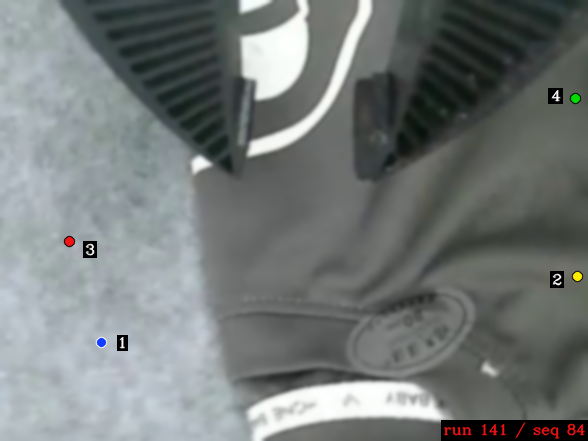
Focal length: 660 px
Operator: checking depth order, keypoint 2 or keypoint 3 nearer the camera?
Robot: keypoint 2
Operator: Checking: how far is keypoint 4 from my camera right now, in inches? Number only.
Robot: 6.8
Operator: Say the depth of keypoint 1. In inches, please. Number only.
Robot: 8.4
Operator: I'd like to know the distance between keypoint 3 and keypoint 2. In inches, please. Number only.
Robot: 6.2
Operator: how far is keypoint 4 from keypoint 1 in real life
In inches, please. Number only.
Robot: 6.2
